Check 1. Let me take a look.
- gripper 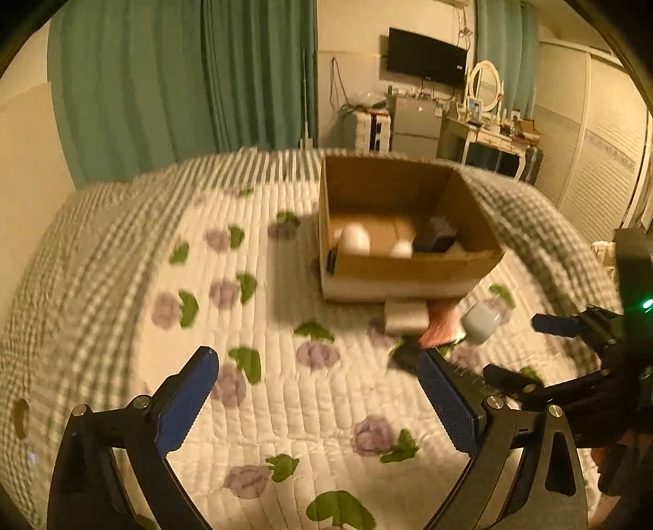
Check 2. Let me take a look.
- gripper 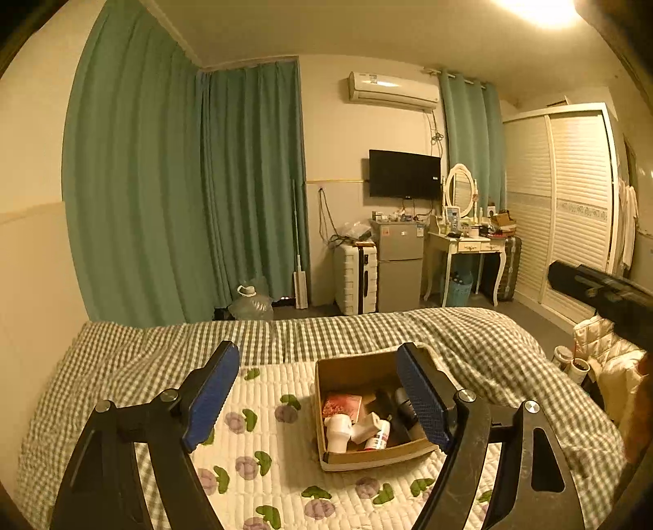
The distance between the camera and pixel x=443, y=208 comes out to 209.9 centimetres.
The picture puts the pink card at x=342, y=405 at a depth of 45.2 centimetres.
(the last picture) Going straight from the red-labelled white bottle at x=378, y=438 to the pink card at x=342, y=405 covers 11.1 centimetres.
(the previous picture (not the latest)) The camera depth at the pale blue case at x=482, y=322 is 27.4 centimetres.
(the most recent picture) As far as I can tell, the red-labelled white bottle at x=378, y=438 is 35.8 centimetres from the camera.
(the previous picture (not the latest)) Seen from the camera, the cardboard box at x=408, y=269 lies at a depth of 24.7 centimetres.
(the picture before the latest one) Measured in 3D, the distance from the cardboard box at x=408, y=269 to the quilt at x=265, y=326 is 16.9 centimetres.
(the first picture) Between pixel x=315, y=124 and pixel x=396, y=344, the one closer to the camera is pixel x=396, y=344.
